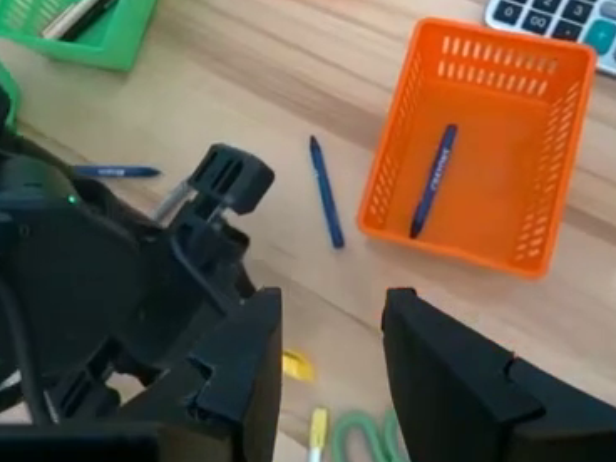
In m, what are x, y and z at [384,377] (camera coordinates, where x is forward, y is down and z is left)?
(0.369, 0.098, -0.051)

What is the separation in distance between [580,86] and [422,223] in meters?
0.130

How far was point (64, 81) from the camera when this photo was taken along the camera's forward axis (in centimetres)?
46.3

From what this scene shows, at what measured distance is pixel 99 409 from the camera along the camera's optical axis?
27.8 cm

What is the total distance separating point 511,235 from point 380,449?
16.6cm

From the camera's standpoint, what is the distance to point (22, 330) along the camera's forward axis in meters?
0.181

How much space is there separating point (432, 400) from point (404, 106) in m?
0.306

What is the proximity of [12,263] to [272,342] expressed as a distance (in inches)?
5.09

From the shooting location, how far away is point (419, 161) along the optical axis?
1.294 feet

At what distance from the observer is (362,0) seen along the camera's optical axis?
0.435 metres

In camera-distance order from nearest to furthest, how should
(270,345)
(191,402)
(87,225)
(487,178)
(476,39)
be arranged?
(191,402) → (270,345) → (87,225) → (476,39) → (487,178)

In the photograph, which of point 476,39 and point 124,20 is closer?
point 476,39

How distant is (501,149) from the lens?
388 mm

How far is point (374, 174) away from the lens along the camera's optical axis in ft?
1.112

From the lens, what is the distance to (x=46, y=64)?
47.0 cm

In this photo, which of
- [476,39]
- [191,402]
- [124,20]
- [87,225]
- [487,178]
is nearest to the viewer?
[191,402]

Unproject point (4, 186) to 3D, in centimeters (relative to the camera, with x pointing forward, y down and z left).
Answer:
(17.7, -1.5, 10.2)

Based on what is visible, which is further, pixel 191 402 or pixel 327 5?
pixel 327 5

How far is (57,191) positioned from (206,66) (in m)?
0.288

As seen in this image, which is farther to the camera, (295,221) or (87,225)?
(295,221)

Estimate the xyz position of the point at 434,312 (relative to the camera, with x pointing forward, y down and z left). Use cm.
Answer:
(9.4, 1.4, -2.1)

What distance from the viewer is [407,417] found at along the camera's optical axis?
9.3 centimetres

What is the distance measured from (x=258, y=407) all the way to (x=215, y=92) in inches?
15.56
